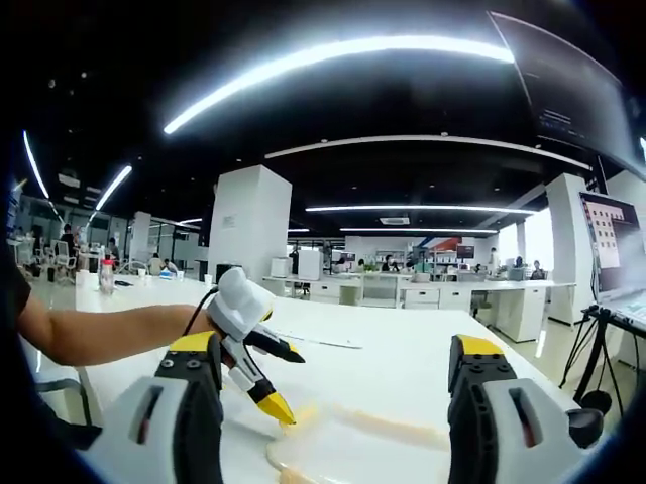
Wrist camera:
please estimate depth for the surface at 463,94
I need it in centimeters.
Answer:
~155 cm
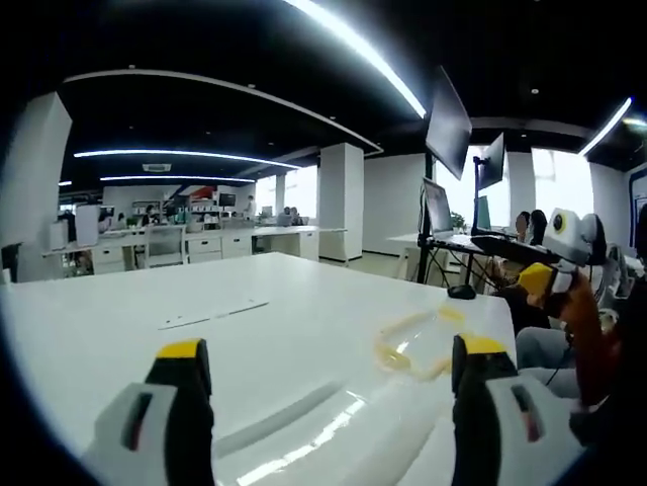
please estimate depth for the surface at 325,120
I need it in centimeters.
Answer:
~324 cm
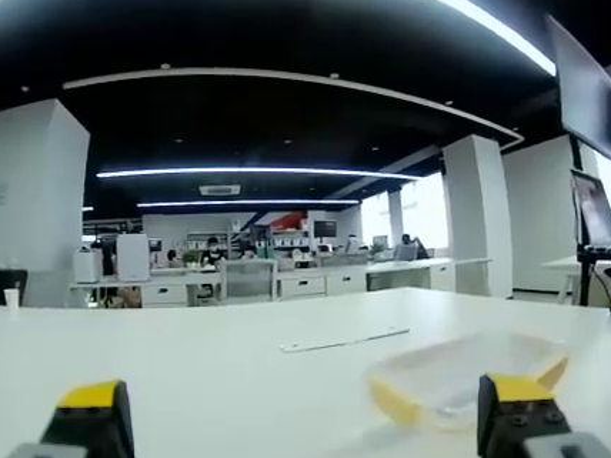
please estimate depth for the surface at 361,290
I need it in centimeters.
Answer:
~275 cm
